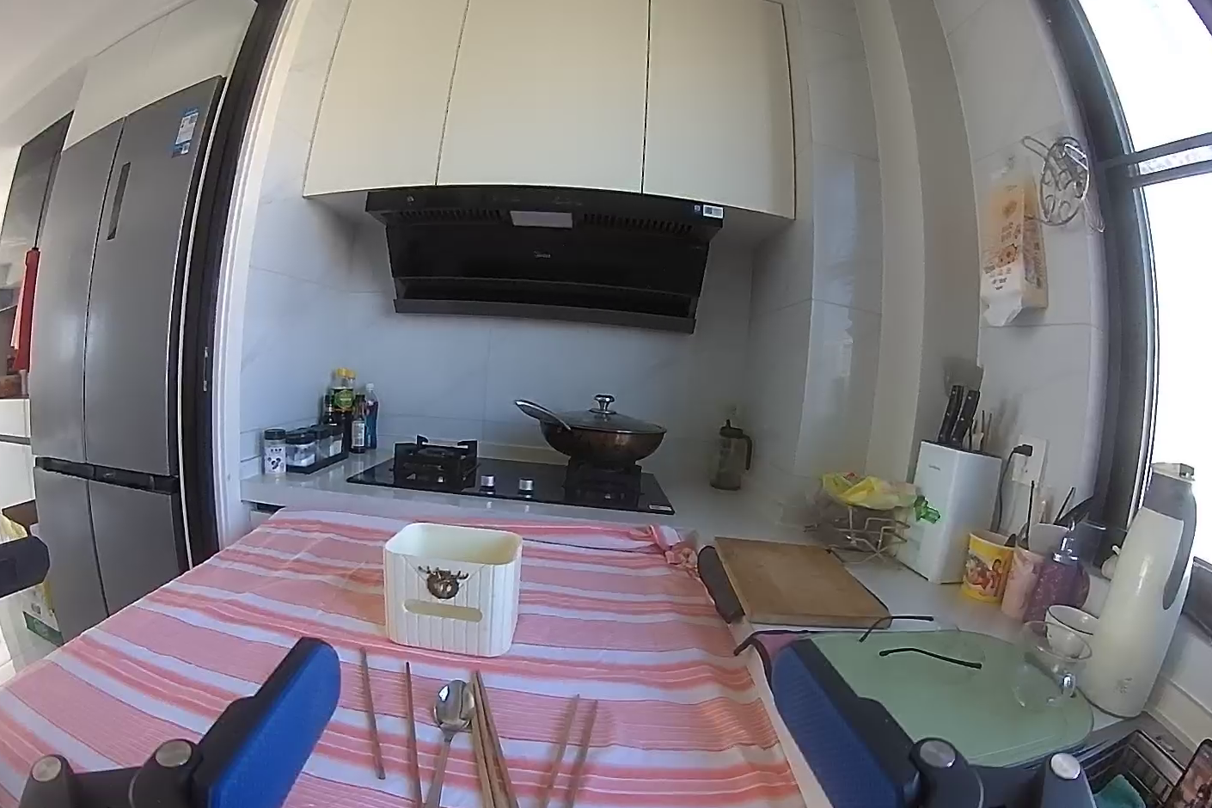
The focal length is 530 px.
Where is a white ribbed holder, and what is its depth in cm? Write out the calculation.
Pixel: (450, 578)
Edge pixels: (384, 582), (518, 596)
Size in the image = sqrt((518 - 384)^2 + (596 - 582)^2) = 135 px
Actual size: about 16.4 cm
Depth = focal length * actual size / size in the image = 530 * 16.4 / 135 = 64.4 cm
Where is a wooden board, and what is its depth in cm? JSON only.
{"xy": [789, 585], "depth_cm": 70.4}
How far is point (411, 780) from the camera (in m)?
0.396
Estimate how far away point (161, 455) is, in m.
1.034
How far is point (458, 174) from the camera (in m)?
1.107
